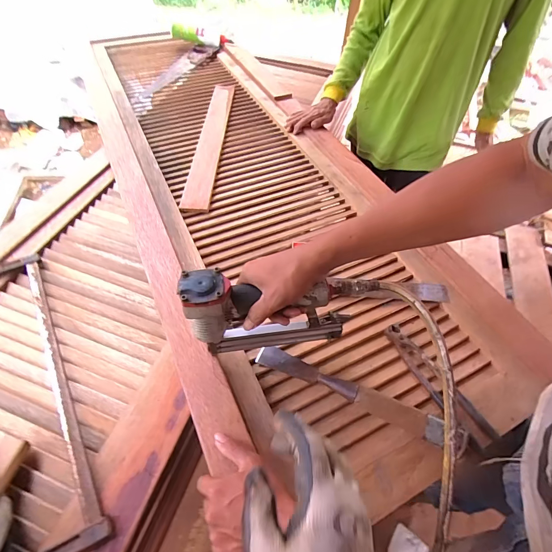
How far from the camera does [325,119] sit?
941 millimetres

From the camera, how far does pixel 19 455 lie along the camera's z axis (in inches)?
18.92

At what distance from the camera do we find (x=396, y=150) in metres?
0.971

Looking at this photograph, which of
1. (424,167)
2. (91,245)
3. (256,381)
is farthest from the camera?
(424,167)

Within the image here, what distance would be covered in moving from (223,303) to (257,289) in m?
0.048

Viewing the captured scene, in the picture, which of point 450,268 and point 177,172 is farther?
point 177,172

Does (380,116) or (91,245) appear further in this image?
(380,116)

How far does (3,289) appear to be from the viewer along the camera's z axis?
68.3 centimetres

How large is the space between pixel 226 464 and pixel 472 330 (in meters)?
0.483

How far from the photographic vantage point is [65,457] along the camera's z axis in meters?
0.505

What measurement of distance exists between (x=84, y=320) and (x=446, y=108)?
1.025 m

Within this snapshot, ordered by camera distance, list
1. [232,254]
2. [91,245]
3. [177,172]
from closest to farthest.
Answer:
[232,254] → [91,245] → [177,172]

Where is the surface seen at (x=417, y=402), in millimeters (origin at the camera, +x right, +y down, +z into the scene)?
(226, 202, 517)

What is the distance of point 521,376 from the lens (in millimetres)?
538

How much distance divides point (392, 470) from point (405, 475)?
0.057 ft

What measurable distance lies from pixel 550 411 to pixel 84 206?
3.399ft

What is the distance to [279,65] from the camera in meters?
1.409

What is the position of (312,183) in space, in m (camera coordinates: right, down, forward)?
(0.097, -0.243, 0.851)

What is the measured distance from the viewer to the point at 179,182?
0.835 meters

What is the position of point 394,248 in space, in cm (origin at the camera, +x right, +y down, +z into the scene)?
(13.9, -3.2, 38.0)

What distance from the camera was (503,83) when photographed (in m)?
0.876

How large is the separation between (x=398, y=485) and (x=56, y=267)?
30.74 inches

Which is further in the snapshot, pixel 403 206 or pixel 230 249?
pixel 230 249
